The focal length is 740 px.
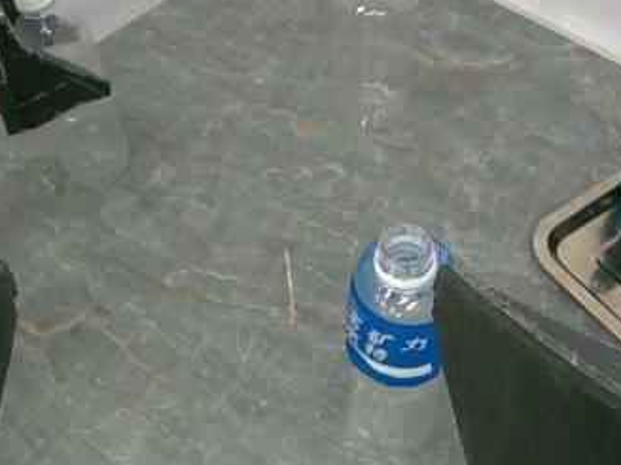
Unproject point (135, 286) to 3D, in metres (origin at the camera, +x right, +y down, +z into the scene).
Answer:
(-0.146, 0.045, 0.609)

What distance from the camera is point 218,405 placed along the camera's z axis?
1.802ft

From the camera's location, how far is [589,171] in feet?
2.159

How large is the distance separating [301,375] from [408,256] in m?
0.215

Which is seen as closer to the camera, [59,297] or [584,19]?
[59,297]

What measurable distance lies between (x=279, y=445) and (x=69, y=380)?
170 millimetres

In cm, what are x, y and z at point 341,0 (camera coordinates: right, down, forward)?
(2.5, -19.1, 60.3)

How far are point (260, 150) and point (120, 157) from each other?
0.131 meters

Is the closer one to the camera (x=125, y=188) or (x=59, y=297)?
(x=59, y=297)

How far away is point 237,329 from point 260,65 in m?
0.302

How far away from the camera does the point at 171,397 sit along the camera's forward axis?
55.3 centimetres

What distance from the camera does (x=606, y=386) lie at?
9.1cm

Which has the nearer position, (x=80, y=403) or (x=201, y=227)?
(x=80, y=403)

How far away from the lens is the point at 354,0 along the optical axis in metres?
0.595

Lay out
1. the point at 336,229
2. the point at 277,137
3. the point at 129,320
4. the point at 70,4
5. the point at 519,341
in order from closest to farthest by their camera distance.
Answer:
the point at 519,341 → the point at 129,320 → the point at 336,229 → the point at 277,137 → the point at 70,4

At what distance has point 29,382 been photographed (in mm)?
564

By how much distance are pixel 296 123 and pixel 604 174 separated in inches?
10.77

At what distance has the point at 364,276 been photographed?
399 mm

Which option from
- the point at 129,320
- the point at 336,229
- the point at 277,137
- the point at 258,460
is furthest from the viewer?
the point at 277,137

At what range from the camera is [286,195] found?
658 millimetres

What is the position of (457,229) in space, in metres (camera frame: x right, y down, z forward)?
(0.120, -0.003, 0.629)

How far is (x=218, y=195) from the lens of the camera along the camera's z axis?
661 mm

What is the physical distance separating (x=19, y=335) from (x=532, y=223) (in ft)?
1.412
